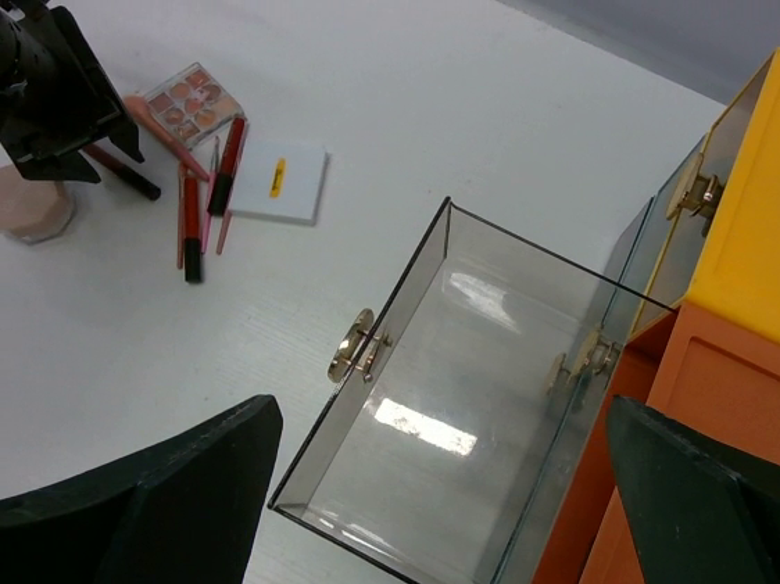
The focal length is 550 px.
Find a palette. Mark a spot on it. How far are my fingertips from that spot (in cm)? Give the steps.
Where the fingertips would meet: at (439, 404), depth ≈ 14.9 cm
Palette: at (192, 107), depth ≈ 51.5 cm
Forward = object depth - fingertip depth = 51.5 - 14.9 = 36.6 cm
Right of the fingertips ≈ -23.5 cm
Down from the fingertips ≈ -23.0 cm
Straight-line distance = √(forward² + right² + down²) = √(36.6² + (-23.5)² + (-23.0)²) = 49.2 cm
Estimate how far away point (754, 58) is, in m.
0.548
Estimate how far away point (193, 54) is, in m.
0.537
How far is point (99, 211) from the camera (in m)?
0.483
